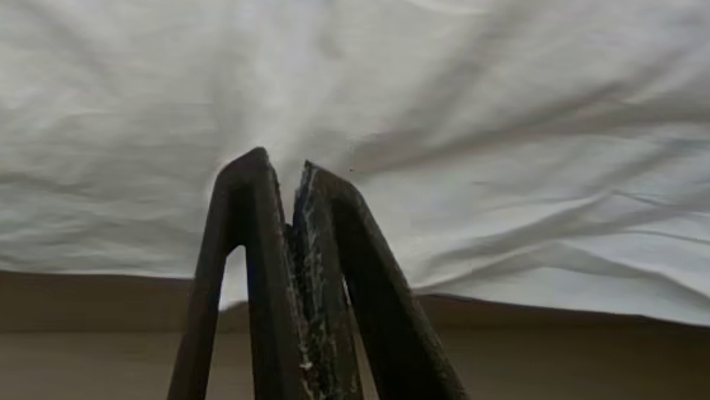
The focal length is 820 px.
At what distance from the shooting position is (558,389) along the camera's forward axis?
0.893 meters

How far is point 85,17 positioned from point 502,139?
0.224 meters

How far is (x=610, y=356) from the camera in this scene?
926 mm

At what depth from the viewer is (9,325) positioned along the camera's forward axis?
0.842 m

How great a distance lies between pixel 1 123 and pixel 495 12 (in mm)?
261

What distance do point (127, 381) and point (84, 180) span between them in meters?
0.442

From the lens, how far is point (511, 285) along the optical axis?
51.0 cm

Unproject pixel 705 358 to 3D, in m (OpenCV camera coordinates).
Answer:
(0.370, 0.171, 0.938)

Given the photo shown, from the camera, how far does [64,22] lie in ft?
1.362

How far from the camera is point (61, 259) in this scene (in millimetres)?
489

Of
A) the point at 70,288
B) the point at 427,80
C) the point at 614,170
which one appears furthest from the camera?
the point at 70,288

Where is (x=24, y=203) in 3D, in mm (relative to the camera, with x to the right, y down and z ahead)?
(-193, 2, 458)

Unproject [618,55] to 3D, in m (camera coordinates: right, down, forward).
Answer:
(0.123, -0.068, 0.416)

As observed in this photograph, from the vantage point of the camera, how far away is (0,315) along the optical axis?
825 mm

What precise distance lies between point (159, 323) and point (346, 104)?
21.22 inches

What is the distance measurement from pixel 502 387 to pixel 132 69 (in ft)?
1.951

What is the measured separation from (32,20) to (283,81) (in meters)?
0.138

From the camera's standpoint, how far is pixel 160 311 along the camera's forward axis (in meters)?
0.856

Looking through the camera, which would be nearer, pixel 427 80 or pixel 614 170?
pixel 427 80

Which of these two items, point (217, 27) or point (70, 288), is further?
point (70, 288)

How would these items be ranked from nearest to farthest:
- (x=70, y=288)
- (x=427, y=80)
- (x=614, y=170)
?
1. (x=427, y=80)
2. (x=614, y=170)
3. (x=70, y=288)

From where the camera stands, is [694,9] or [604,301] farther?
[604,301]

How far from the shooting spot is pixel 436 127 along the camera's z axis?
41.9 cm
